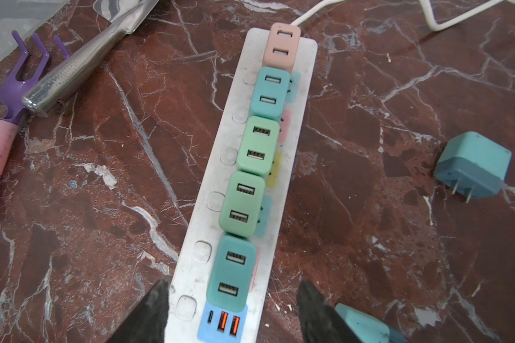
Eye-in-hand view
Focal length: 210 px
how far to strafe and how far to raise or lower to aim at the teal plug at pixel <472, 164>
Measure in millimetres.
221 millimeters right, then 5 millimeters up

Camera view: the white power strip at pixel <203, 233> left or right of the gripper?
left

